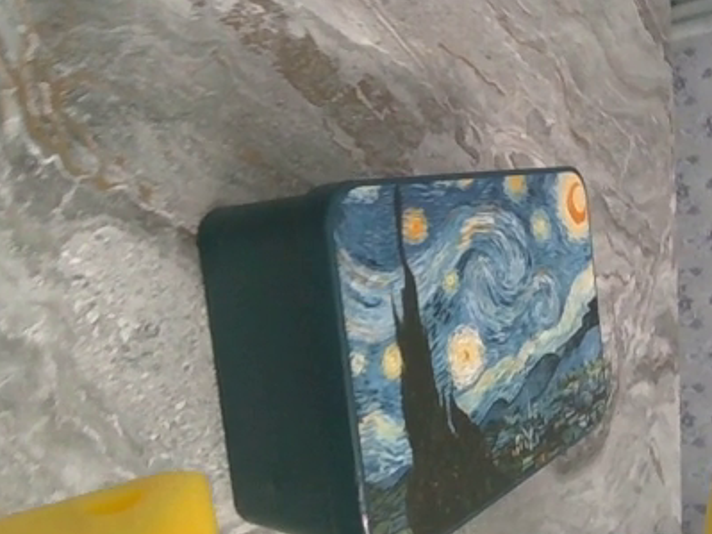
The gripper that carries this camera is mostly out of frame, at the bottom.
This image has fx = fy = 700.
| TCP lateral offset to the box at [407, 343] | 0.7 in to the left |
| fingertips to the box along approach axis | 5.2 in |
